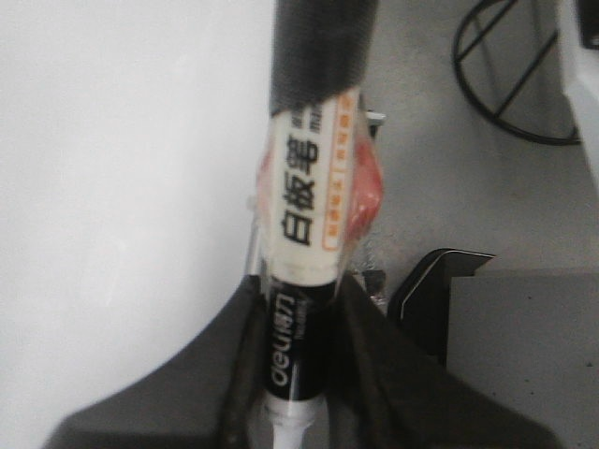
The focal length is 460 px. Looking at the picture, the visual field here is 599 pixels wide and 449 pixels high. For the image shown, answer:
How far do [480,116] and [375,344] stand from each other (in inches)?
42.15

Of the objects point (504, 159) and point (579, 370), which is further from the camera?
point (504, 159)

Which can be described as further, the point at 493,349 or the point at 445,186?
the point at 445,186

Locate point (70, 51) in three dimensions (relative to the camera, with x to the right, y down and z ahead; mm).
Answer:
(-115, -77, 234)

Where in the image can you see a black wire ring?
[505,84]

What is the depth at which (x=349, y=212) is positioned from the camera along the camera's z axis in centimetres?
9.5

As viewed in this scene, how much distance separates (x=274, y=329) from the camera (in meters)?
0.102

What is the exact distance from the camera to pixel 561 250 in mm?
1007

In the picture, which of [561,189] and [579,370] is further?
[561,189]

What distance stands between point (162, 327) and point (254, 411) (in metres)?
0.207

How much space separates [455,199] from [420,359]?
0.979m

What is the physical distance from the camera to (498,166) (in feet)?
3.381

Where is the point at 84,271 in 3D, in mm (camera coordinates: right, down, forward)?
(-111, 34, 241)

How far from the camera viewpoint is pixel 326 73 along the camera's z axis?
0.268 feet

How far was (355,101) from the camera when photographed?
86mm

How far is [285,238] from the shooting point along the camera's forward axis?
0.307ft

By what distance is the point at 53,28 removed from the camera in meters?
0.229

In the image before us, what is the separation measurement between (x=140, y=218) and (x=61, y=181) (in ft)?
0.156
